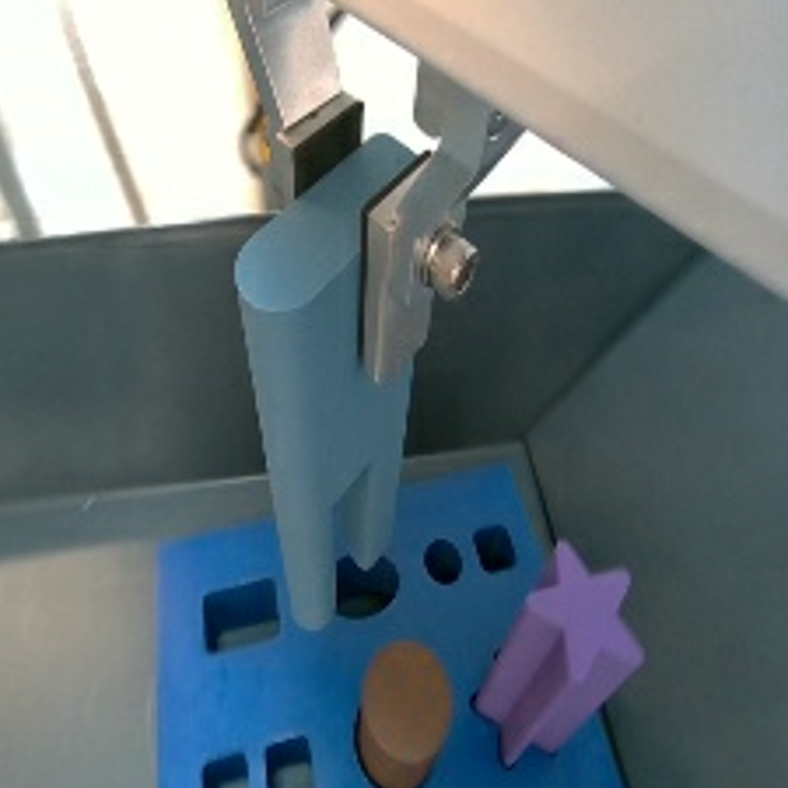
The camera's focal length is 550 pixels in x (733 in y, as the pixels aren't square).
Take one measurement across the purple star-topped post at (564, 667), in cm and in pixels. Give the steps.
Actual size ≈ 8.8 cm
Opposite edges: (520, 754), (616, 568)
Apparent size = sqrt((616 - 520)^2 + (754 - 568)^2) = 209 px
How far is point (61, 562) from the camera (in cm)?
38.6
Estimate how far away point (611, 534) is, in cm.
35.4
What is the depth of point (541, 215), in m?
0.340
